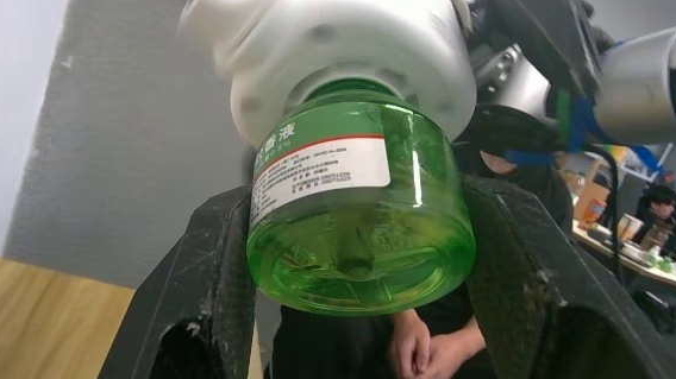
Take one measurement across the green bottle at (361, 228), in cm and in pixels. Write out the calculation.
Real size ≈ 4.7 cm
Opposite edges: (361, 89), (361, 315)
Size in pixels = 315 - 89 = 226 px
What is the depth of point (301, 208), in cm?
7.7
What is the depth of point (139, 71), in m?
0.619
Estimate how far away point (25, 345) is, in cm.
35.5
